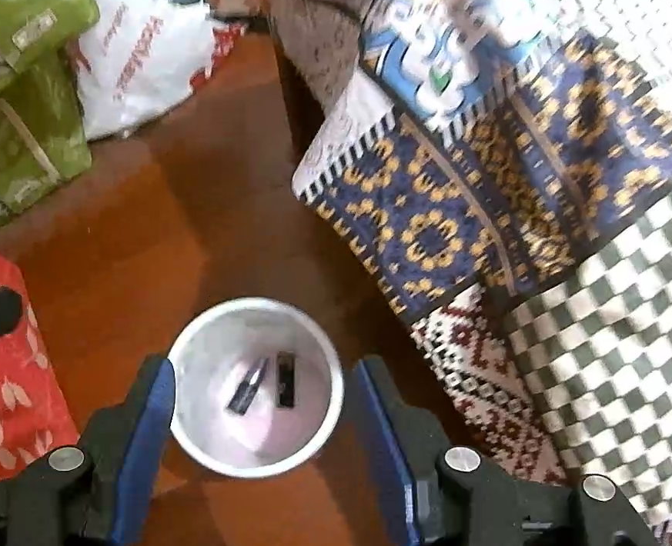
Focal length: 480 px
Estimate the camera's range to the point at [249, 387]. 616 mm, roughly.
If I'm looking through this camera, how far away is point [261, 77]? It's about 847 mm away.
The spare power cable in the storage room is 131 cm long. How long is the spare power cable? 131 cm
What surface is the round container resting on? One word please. Floor
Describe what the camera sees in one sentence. A white round container with two small dark objects inside sits between the gripper's jaws, with patterned fabric on the right and bags and a red leaf-print item on the left.
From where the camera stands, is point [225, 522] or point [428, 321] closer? Point [428, 321] is the nearer one.
